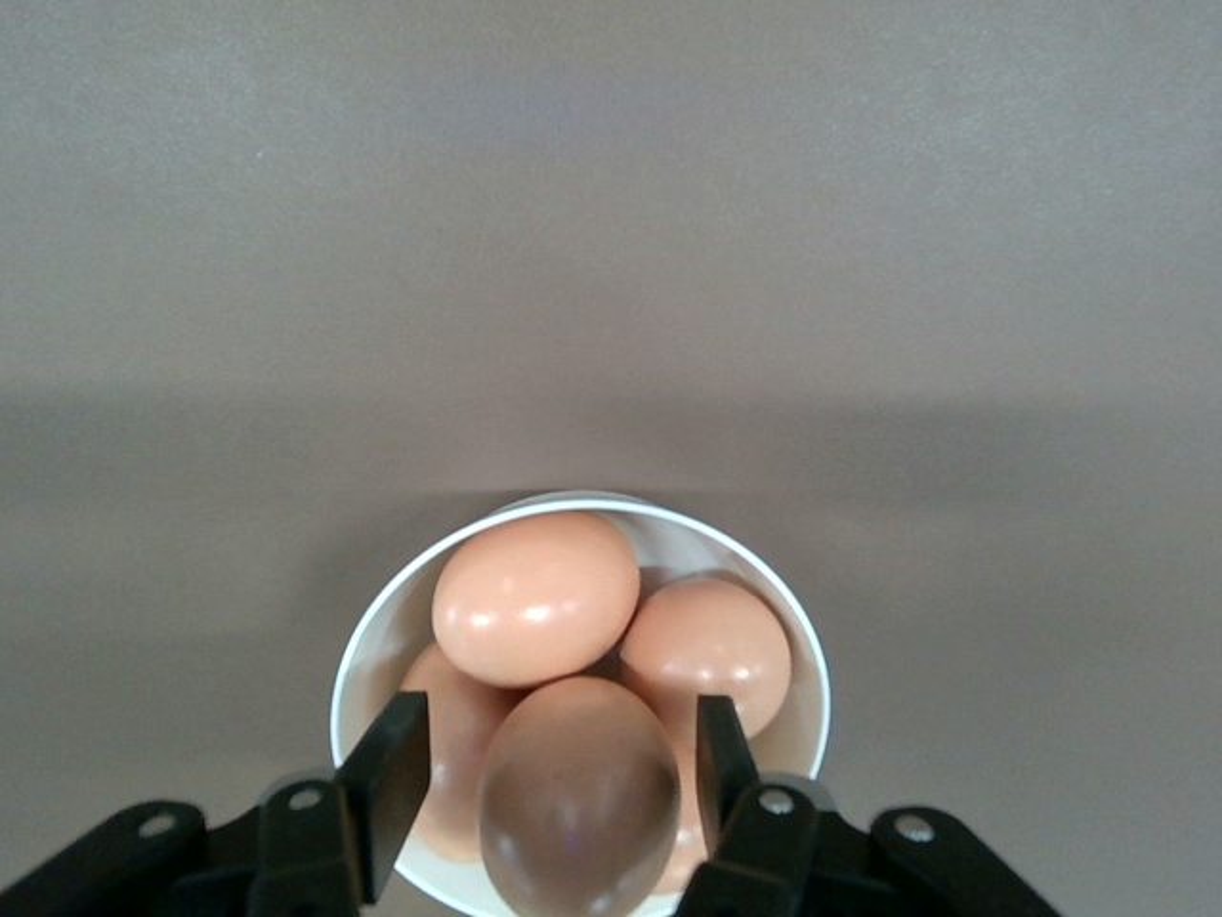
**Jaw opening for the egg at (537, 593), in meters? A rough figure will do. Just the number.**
0.05

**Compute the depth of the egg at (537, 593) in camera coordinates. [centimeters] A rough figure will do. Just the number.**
16

